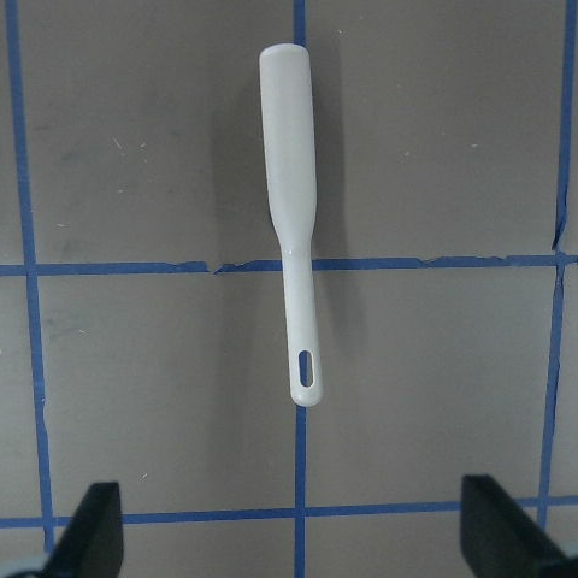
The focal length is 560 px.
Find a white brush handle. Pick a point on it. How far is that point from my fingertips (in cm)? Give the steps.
Where the fingertips would meet: at (287, 492), depth ≈ 16.0 cm
White brush handle: at (284, 63), depth ≈ 41.7 cm
Forward = object depth - fingertip depth = 41.7 - 16.0 = 25.7 cm
Right of the fingertips ≈ 1.8 cm
Down from the fingertips ≈ -22.8 cm
Distance = √(forward² + right² + down²) = √(25.7² + 1.8² + (-22.8)²) = 34.4 cm
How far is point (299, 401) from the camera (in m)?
0.42
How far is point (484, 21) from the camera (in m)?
0.47
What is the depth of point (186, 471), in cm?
52.1
